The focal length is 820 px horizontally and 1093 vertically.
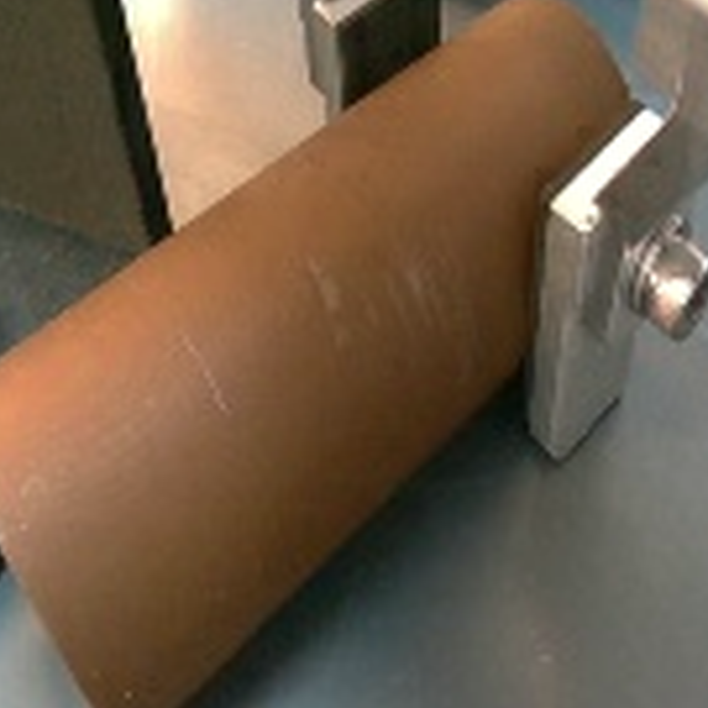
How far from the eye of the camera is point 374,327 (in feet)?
0.345

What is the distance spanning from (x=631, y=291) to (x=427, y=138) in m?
0.033

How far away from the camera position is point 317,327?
0.102 meters

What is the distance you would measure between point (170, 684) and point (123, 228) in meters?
0.074

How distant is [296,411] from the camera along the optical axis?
0.330ft

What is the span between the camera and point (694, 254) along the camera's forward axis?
0.109 meters

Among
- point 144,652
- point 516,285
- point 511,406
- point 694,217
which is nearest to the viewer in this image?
point 144,652

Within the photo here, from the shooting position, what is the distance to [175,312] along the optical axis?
0.332 feet

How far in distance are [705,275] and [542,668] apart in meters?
0.048

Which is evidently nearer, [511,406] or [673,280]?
[673,280]

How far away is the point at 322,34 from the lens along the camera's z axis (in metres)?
0.133

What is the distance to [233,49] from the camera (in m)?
0.200

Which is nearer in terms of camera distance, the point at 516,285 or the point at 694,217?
the point at 516,285

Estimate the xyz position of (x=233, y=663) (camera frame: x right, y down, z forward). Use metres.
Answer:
(-0.018, 0.034, 0.119)

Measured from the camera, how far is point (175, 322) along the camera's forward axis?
0.100 metres

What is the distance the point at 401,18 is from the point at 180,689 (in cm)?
8.4

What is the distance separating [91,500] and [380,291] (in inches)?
1.55

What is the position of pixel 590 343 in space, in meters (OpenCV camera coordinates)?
(0.035, -0.001, 0.119)

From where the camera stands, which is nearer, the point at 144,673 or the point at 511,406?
the point at 144,673

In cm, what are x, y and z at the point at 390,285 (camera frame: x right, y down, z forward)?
(0.5, -0.6, 10.6)

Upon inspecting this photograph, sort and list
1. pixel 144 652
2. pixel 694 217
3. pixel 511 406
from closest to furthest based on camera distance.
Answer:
pixel 144 652 → pixel 511 406 → pixel 694 217

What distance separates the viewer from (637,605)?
120 mm
